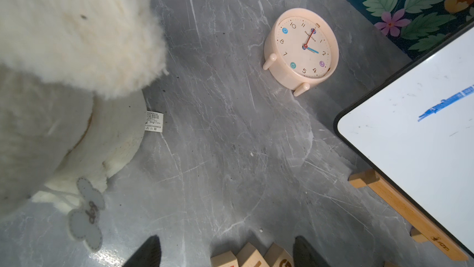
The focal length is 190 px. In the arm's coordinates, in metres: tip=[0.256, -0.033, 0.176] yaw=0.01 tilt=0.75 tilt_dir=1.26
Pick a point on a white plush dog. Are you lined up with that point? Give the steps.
White plush dog: pixel (70, 48)
Going straight down, the gripper lands at: (195, 209)
Gap right in the picture: about -0.068 m
Gap up in the picture: about 0.072 m
Picture right, in the arm's axes = (cos(yaw), sin(yaw)) = (cos(0.01), sin(0.01)) = (1.000, 0.010)
Picture up, in the arm's axes = (-sin(yaw), cos(yaw)) = (-0.010, 1.000)
Move = gap right * picture right + gap up * picture up = -0.068 * (1.000, 0.010) + 0.072 * (-0.010, 1.000) = (-0.069, 0.071) m
New position = tip + move = (0.256, -0.033) + (-0.069, 0.071) = (0.187, 0.038) m
Distance to move = sqrt((-0.069)^2 + 0.071^2) = 0.099 m
Lined up (within 0.02 m)? 0.099 >= 0.02, so no
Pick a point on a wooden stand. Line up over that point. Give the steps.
Wooden stand: pixel (370, 178)
Going straight down, the gripper lands at: (195, 209)
Gap right in the picture: about 0.251 m
Gap up in the picture: about 0.038 m
Picture right, in the arm's axes = (cos(yaw), sin(yaw)) = (cos(0.01), sin(0.01)) = (1.000, 0.010)
Picture up, in the arm's axes = (-sin(yaw), cos(yaw)) = (-0.010, 1.000)
Move = gap right * picture right + gap up * picture up = 0.251 * (1.000, 0.010) + 0.038 * (-0.010, 1.000) = (0.251, 0.041) m
New position = tip + move = (0.256, -0.033) + (0.251, 0.041) = (0.507, 0.008) m
Distance to move = sqrt(0.251^2 + 0.041^2) = 0.254 m
Already lined up (within 0.02 m)? 0.254 >= 0.02, so no
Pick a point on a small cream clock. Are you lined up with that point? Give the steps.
Small cream clock: pixel (302, 53)
Going straight down, the gripper lands at: (195, 209)
Gap right in the picture: about 0.160 m
Gap up in the picture: about 0.229 m
Picture right, in the arm's axes = (cos(yaw), sin(yaw)) = (cos(0.01), sin(0.01)) = (1.000, 0.010)
Picture up, in the arm's axes = (-sin(yaw), cos(yaw)) = (-0.010, 1.000)
Move = gap right * picture right + gap up * picture up = 0.160 * (1.000, 0.010) + 0.229 * (-0.010, 1.000) = (0.158, 0.231) m
New position = tip + move = (0.256, -0.033) + (0.158, 0.231) = (0.414, 0.198) m
Distance to move = sqrt(0.158^2 + 0.231^2) = 0.280 m
Lined up (within 0.02 m)? 0.280 >= 0.02, so no
